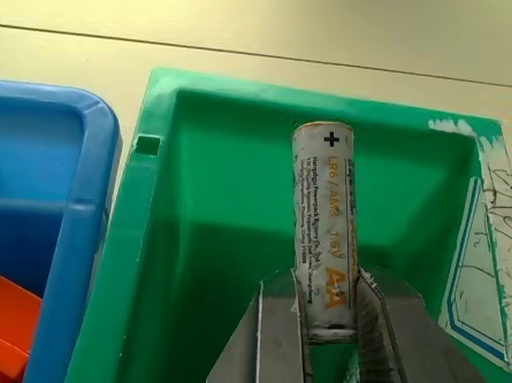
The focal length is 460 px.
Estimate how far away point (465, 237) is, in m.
0.154
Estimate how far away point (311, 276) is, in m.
0.093
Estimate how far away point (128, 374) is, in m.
0.118
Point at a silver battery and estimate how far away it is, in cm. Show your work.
Pixel: (323, 249)
Opposite edges: (322, 122), (328, 341)
Size in the image = sqrt((328 - 322)^2 + (341 - 122)^2) = 219 px
Real size ≈ 4.8 cm
Distance from the camera = focal length * real size / size in the image = 460 * 4.8 / 219 = 10.1 cm
